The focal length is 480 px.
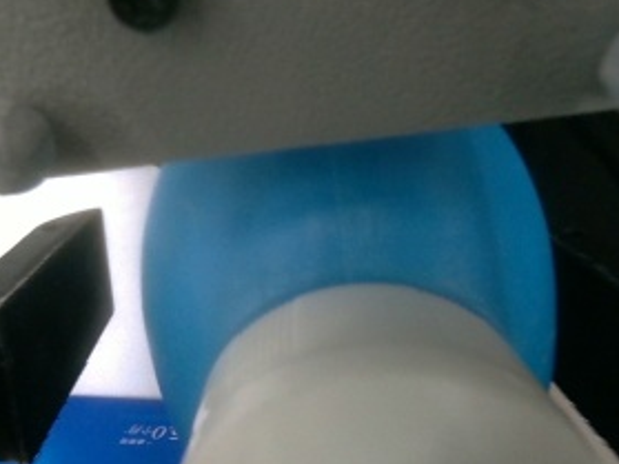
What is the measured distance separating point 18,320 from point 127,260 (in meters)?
0.20

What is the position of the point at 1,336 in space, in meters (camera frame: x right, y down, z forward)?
(-0.042, 0.014, 0.061)

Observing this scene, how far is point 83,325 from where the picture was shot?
0.279 ft

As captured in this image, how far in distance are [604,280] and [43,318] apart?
0.09 meters

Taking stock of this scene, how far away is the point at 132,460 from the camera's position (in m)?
0.24

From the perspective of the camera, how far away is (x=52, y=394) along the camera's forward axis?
0.245 feet

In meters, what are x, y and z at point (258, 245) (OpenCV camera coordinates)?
(-0.009, 0.002, 0.087)

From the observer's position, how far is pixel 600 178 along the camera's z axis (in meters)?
0.34

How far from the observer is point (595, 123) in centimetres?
33.6

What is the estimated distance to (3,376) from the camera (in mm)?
63

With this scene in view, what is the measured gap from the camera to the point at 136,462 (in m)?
0.24

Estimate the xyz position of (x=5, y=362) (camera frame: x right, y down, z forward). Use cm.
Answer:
(-4.2, 1.8, 6.2)

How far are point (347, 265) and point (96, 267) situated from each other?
0.05m

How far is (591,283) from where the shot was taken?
83mm

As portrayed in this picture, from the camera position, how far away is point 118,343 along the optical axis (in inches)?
10.88
